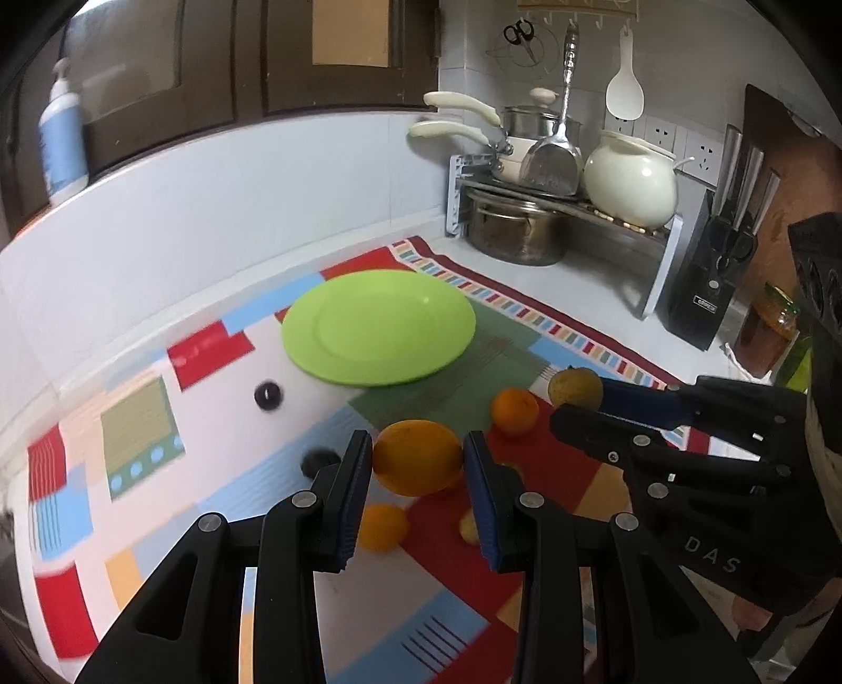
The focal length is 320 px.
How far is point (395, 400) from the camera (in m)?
0.293
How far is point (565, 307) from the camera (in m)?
0.426
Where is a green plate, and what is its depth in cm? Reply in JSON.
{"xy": [367, 329], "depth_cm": 36.8}
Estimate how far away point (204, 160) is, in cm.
26.0
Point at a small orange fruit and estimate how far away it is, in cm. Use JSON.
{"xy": [384, 525], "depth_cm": 18.0}
